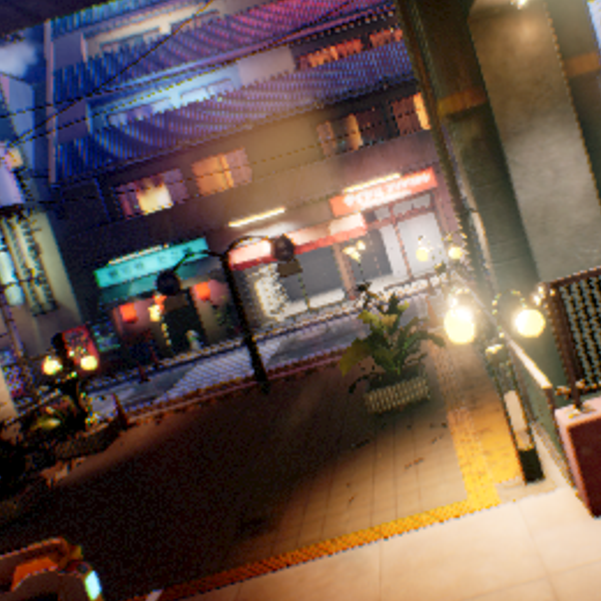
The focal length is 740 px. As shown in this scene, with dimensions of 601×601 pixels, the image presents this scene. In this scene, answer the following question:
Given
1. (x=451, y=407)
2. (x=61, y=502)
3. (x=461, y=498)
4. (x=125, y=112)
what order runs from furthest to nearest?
(x=125, y=112), (x=61, y=502), (x=451, y=407), (x=461, y=498)

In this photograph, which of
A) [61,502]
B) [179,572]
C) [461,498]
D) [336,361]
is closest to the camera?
[461,498]

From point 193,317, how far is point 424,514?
84.9 ft

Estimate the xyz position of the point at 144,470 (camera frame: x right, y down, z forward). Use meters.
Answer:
(-2.64, 2.95, 13.78)

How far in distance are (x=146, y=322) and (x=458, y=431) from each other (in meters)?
21.6

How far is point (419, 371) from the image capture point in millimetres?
12306

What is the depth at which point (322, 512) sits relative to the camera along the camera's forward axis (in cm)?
915

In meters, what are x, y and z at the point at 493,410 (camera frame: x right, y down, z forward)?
(2.85, 1.56, 10.55)

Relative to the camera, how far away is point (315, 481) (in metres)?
10.2

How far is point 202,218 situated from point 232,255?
186cm

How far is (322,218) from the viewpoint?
1104 inches

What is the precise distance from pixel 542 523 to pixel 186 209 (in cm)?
2219

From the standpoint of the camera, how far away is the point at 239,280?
29.1 m

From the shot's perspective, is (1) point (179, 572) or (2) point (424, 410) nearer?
(1) point (179, 572)

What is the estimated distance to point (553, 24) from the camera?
13670 millimetres

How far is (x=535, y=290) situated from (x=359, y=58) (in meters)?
15.3

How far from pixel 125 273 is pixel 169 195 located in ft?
11.2

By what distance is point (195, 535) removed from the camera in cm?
987

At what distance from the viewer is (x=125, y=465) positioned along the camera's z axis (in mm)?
14544

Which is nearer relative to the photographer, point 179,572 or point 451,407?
point 179,572

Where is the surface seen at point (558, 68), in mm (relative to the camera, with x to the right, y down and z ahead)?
(5010, -4499, 13482)

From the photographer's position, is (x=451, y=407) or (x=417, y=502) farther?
(x=451, y=407)

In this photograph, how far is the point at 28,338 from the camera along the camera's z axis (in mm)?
32117
